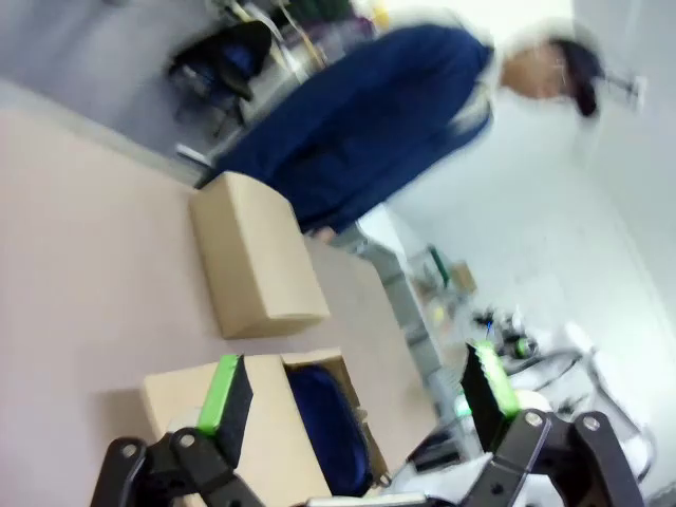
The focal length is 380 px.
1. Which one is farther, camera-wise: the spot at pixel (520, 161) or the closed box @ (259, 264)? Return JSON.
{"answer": "spot at pixel (520, 161)"}
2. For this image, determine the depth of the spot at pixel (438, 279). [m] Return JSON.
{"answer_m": 2.36}
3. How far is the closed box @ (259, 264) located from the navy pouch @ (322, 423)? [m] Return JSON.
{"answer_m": 0.25}
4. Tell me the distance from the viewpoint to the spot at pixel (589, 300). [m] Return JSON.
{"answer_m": 3.19}
